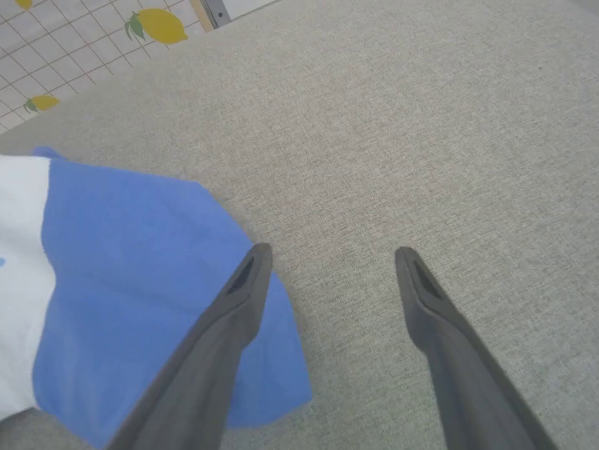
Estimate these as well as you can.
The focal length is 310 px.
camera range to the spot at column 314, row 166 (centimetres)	20
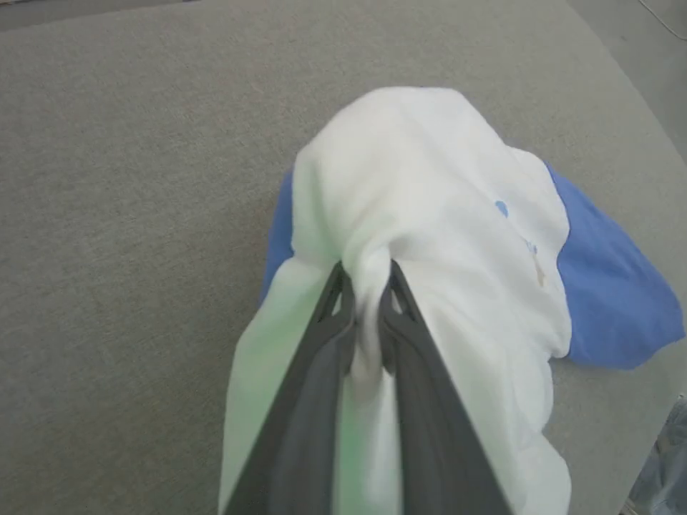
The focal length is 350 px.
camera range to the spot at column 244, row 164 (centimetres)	20
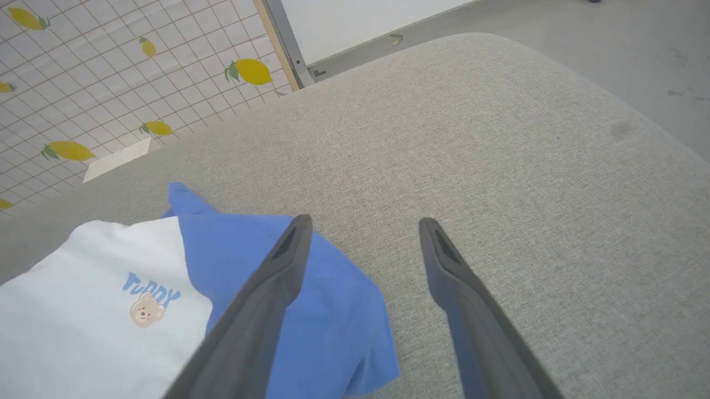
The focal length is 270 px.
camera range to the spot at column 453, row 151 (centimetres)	26
